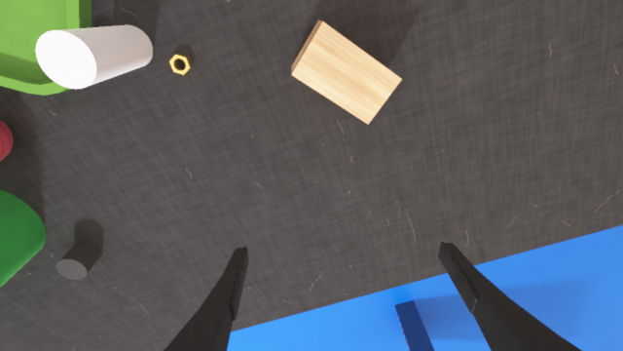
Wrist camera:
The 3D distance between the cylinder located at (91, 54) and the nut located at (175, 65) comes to 7.5 cm.
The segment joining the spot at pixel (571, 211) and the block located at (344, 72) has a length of 29.4 cm.
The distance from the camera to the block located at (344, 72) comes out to 20.7 cm.
